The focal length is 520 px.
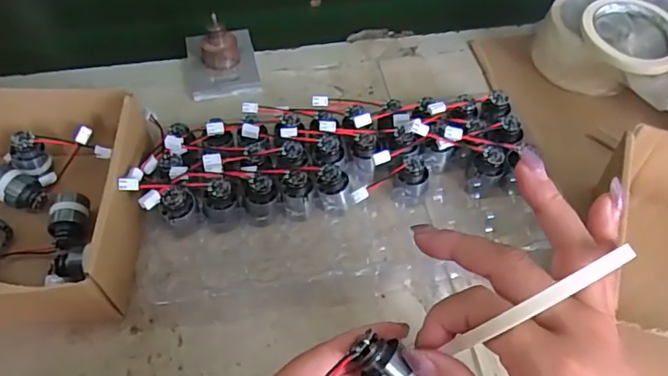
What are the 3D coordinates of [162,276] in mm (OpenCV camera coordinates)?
(-133, 69, 401)

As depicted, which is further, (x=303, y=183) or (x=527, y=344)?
(x=303, y=183)

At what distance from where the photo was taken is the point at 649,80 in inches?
18.65

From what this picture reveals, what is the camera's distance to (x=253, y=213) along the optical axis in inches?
16.88

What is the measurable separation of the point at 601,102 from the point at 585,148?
0.229ft

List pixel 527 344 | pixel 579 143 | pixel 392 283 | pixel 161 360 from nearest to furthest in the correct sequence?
pixel 527 344
pixel 161 360
pixel 392 283
pixel 579 143

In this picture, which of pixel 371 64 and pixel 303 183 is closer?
pixel 303 183

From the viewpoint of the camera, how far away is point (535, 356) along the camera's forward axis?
206mm

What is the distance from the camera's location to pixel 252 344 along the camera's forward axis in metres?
0.380

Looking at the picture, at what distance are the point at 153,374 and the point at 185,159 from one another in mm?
171

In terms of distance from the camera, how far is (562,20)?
52.4cm

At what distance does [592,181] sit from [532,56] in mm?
172

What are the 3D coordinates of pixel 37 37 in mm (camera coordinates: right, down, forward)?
(-532, -269, 930)

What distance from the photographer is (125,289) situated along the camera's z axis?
0.393 meters

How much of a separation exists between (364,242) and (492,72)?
0.259 meters

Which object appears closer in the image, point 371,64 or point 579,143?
point 579,143

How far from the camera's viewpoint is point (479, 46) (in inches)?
23.18

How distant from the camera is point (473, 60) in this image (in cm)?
57.1

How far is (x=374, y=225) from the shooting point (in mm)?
435

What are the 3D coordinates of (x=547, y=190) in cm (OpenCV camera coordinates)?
(9.7, 0.1, 23.5)

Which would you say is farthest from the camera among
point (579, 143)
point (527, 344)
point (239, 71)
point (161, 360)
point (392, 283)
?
point (239, 71)

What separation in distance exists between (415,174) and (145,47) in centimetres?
86.7

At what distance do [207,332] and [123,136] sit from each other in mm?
166
